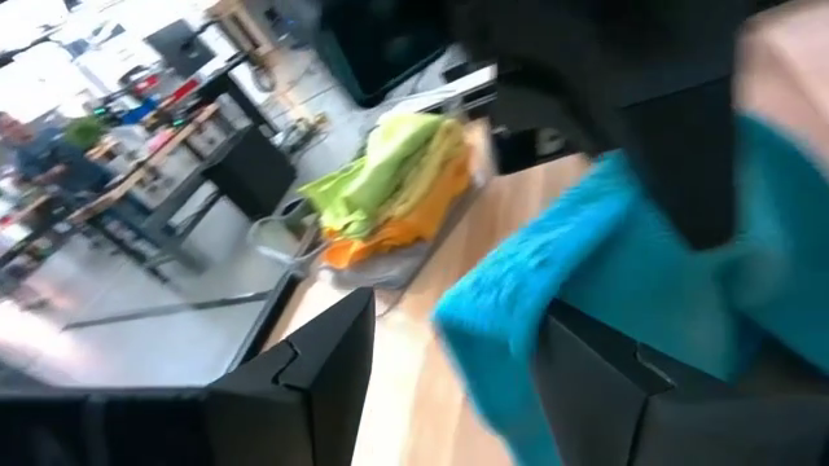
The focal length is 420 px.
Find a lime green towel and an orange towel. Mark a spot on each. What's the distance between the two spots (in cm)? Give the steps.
Lime green towel: pixel (350, 193), depth ~ 40.6 cm
Orange towel: pixel (416, 227), depth ~ 43.4 cm
Offset across the image ~ 7.1 cm
Depth offset = 43.4 - 40.6 = 2.8 cm
Total distance = sqrt(offset across the image**2 + depth offset**2) = sqrt(7.1**2 + 2.8**2) = 7.6 cm
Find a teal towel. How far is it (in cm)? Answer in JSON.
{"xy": [600, 256], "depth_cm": 10.1}
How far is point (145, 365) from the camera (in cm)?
281.7
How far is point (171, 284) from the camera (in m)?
3.64
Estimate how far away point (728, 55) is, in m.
0.09
